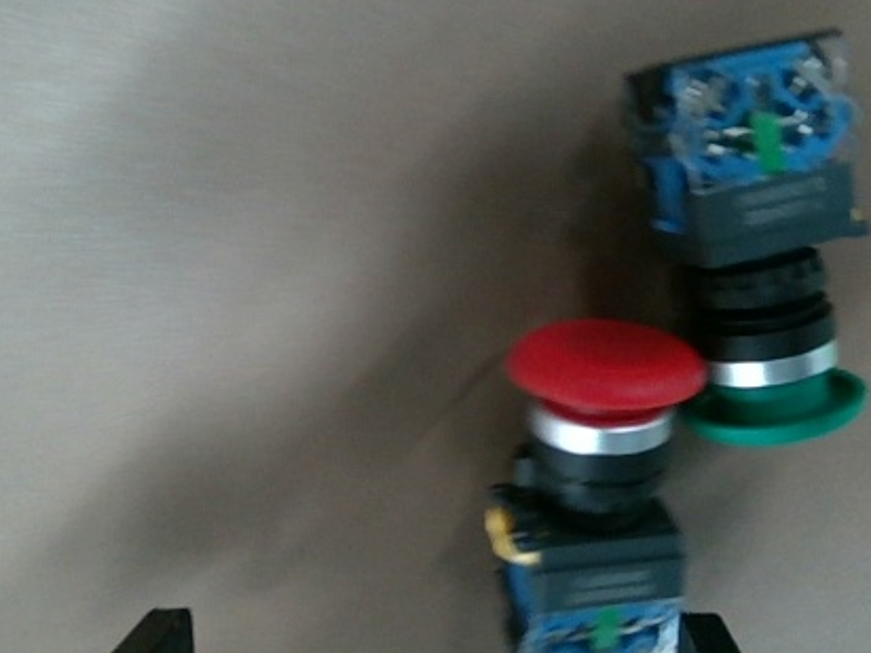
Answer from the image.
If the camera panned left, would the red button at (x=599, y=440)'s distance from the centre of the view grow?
Yes
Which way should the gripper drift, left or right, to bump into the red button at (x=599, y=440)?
Right
